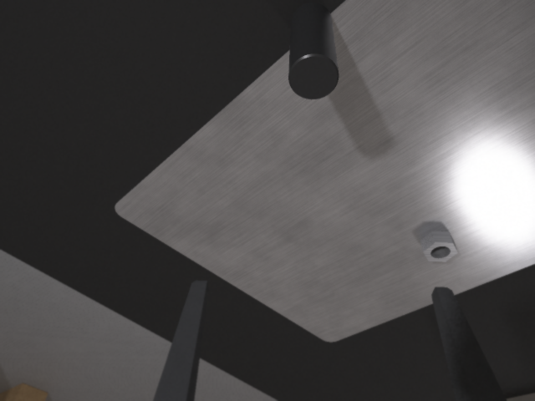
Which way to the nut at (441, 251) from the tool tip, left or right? Right.
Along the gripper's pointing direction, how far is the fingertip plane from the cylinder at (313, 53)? 0.166 m.
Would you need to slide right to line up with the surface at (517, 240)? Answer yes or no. Yes.
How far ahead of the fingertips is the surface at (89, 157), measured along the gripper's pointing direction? 0.255 m.
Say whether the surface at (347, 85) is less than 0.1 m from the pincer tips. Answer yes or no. No.
